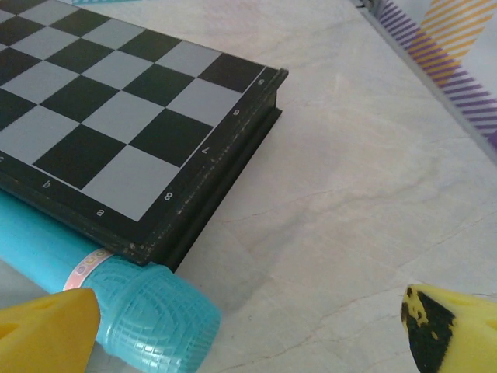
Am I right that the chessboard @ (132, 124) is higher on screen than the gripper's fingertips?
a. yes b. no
a. yes
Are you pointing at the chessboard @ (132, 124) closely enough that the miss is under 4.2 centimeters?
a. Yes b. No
b. No
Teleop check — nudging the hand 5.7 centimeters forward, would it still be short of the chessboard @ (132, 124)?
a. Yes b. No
a. Yes
